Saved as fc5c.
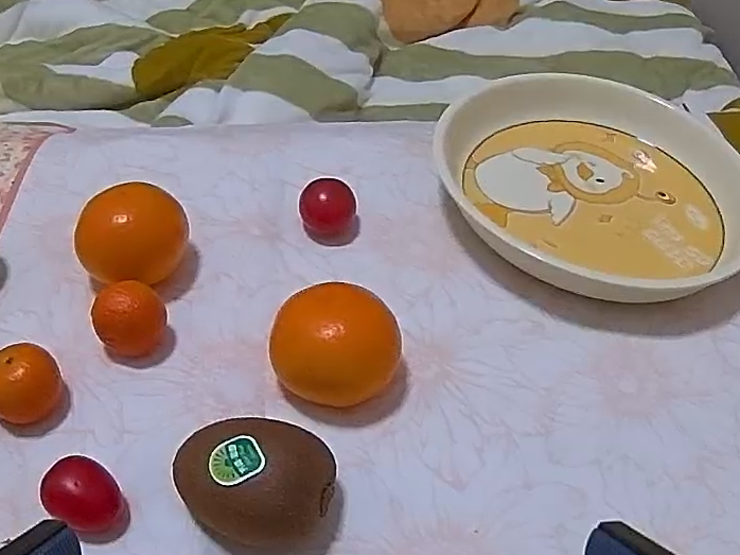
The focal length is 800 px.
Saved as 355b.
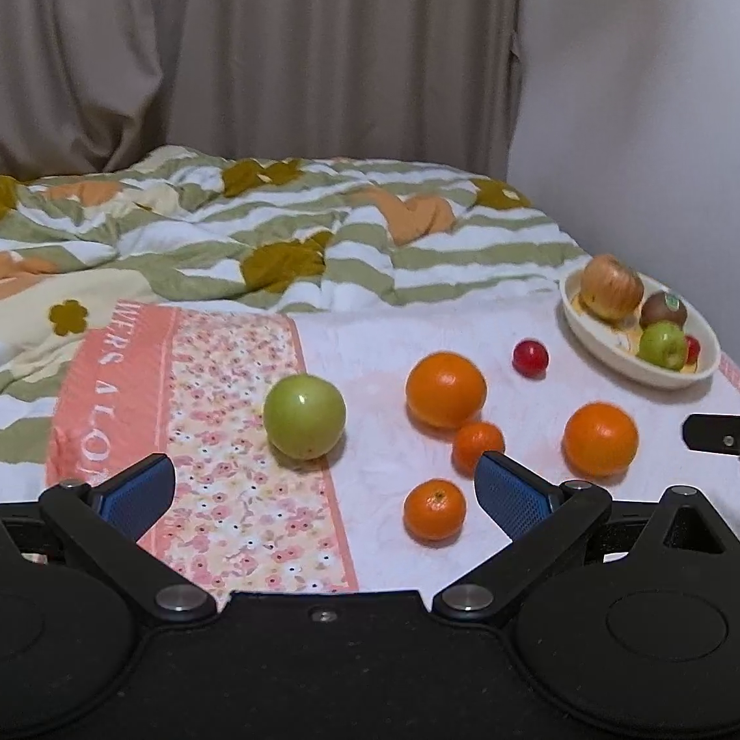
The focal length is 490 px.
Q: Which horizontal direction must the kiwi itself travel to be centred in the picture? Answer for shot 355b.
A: Left.
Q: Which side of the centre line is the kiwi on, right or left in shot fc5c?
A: Left.
